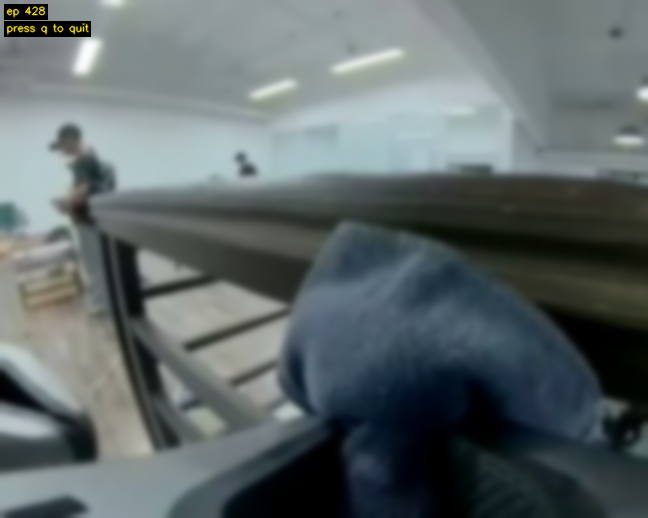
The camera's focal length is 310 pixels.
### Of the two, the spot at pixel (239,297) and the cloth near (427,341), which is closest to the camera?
the cloth near (427,341)

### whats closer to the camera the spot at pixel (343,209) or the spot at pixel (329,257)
the spot at pixel (329,257)

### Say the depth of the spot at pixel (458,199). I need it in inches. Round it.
5 inches

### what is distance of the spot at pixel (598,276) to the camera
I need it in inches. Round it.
3 inches

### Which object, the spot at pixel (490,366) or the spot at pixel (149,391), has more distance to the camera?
the spot at pixel (149,391)

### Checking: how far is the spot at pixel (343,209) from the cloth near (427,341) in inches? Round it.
4 inches

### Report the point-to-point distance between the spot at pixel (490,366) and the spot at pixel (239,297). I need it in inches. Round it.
129 inches

